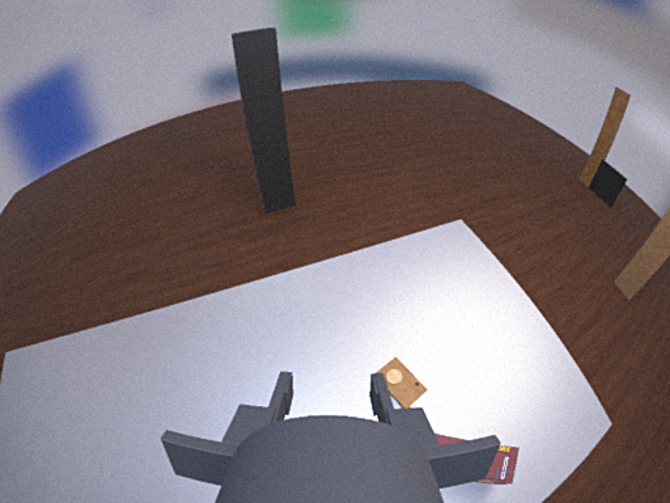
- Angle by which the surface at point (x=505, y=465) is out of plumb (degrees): 90 deg
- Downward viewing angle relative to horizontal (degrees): 47 deg
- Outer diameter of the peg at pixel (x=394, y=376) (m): 0.026 m
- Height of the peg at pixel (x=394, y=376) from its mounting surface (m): 0.006 m
